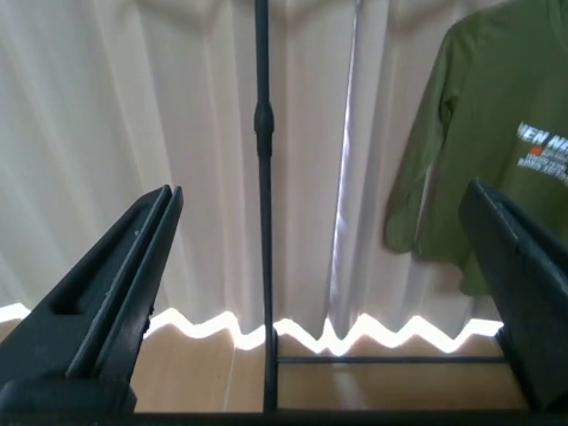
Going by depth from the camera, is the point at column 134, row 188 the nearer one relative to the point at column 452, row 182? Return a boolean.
False

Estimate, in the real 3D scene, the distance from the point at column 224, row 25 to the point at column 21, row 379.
In the real scene, the point at column 224, row 25 and the point at column 21, row 379 are separated by 75.8 centimeters, point to point.

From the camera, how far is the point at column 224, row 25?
The point at column 224, row 25 sits 73.4 centimeters from the camera.

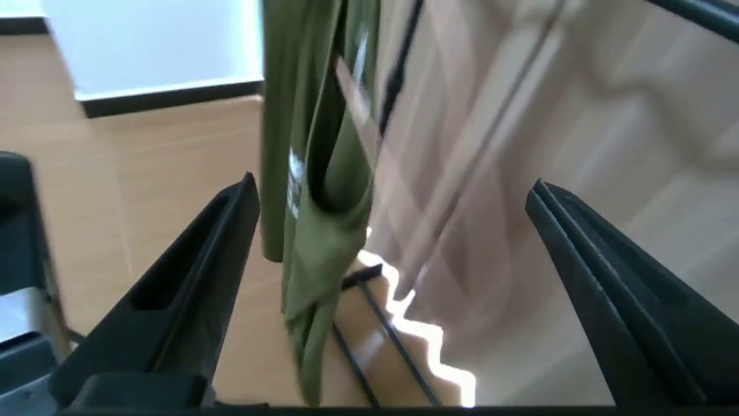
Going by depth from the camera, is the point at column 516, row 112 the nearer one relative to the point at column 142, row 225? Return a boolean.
True

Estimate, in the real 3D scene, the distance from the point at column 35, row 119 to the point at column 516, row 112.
In the real scene, the point at column 35, row 119 and the point at column 516, row 112 are separated by 205.5 centimeters, point to point.

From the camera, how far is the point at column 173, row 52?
The point at column 173, row 52 sits 169.3 centimeters from the camera.

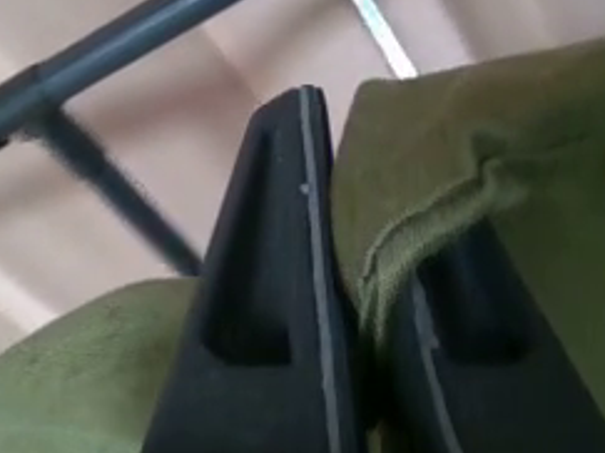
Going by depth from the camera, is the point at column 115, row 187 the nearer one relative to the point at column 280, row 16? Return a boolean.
True

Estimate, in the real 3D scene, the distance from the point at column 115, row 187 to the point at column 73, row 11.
In the real scene, the point at column 115, row 187 and the point at column 73, row 11 are separated by 18.3 centimeters, point to point.

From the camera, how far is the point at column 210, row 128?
The point at column 210, row 128 sits 69.7 centimeters from the camera.

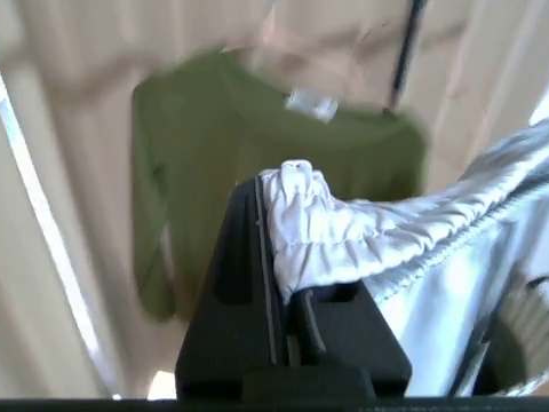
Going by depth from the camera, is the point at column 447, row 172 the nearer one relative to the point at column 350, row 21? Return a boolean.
False

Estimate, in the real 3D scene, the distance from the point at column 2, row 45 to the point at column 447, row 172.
In the real scene, the point at column 2, row 45 and the point at column 447, row 172 are separated by 112.8 centimeters, point to point.

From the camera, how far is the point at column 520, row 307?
The point at column 520, row 307 sits 102.9 centimeters from the camera.

